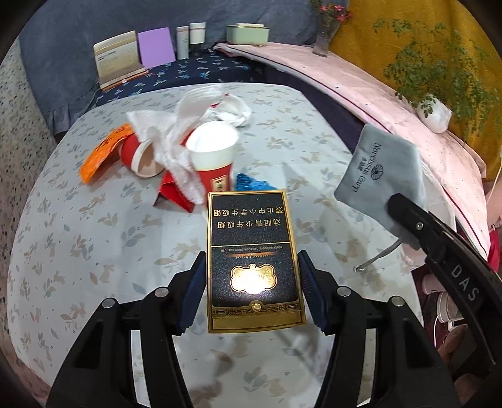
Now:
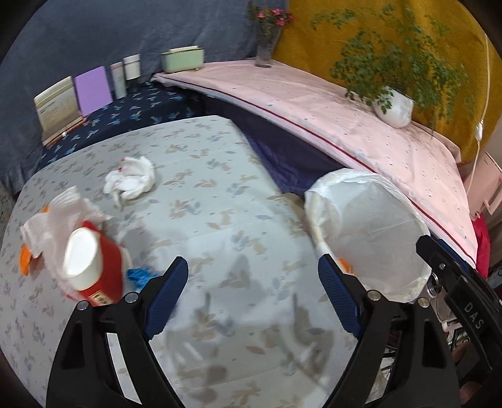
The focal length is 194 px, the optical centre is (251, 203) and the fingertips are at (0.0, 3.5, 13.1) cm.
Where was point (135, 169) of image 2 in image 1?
[231, 107]
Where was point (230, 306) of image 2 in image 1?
[322, 218]
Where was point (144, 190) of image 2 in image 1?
[241, 124]
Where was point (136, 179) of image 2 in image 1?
[232, 115]
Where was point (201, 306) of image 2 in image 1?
[299, 215]
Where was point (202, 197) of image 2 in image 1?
[293, 139]
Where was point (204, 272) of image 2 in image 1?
[301, 190]
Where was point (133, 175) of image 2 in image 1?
[228, 112]
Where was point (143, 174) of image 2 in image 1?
[238, 113]
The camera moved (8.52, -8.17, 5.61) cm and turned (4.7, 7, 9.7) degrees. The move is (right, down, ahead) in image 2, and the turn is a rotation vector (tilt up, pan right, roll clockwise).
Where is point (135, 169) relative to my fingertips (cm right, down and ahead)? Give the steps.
Same point in image 1: (231, 107)
Lens distortion: too large to triangulate
Depth ≈ 25.7 cm
Right of the camera ≈ -18.1 cm
Down from the camera ≈ -5.3 cm
Offset = (right, down, depth) - fingertips = (-18.1, -5.3, 25.7) - (0.0, 3.5, 13.1) = (-18.1, -8.8, 12.6) cm
Would the fingertips close on that exact spot? no
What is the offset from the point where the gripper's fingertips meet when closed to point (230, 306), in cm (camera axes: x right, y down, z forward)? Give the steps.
Same point in image 1: (322, 218)
Lens distortion: too large to triangulate
Depth ≈ 17.9 cm
Right of the camera ≈ -2.2 cm
Down from the camera ≈ 10.6 cm
Offset = (right, down, depth) - fingertips = (-2.2, 10.6, 17.9) - (0.0, 3.5, 13.1) = (-2.2, 7.1, 4.8) cm
Would the fingertips close on that exact spot? no
